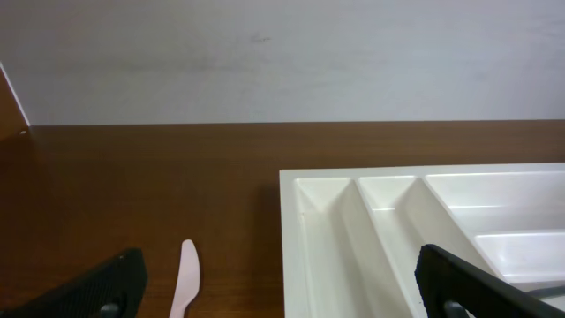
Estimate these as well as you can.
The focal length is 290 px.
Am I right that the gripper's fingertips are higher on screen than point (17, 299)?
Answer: yes
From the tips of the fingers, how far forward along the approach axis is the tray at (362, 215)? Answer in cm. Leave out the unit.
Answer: 18.6
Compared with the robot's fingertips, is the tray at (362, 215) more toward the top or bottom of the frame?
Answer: top
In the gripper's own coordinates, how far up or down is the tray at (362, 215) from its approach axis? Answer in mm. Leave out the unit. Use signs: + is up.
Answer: -121
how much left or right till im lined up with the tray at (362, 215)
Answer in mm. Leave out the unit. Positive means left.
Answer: -87
